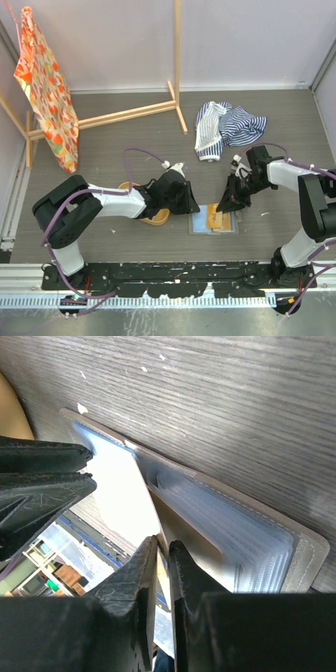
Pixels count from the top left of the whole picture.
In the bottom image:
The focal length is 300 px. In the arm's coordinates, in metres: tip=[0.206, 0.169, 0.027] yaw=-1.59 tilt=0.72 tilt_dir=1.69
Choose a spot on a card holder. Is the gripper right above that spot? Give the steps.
Card holder: at (247, 535)
Where the gripper would land: (184, 522)
Error right in the picture ≈ 0.033 m
Error up in the picture ≈ 0.022 m (as if seen from straight overhead; perspective puts the point's pixel below the landing spot)
Picture right, in the arm's axes = (cos(yaw), sin(yaw)) = (cos(-1.59), sin(-1.59)) = (-0.019, -1.000)
Picture up, in the arm's axes = (-sin(yaw), cos(yaw)) = (1.000, -0.019)
Move = error right · picture right + error up · picture up = 0.033 · (-0.019, -1.000) + 0.022 · (1.000, -0.019) = (0.021, -0.033) m
Target = tip + move = (0.206, 0.169) + (0.021, -0.033) = (0.227, 0.136) m
Length of the move = √(0.021² + (-0.033)²) = 0.039 m
Lined up (within 0.02 m)? 0.039 ≥ 0.02, so no
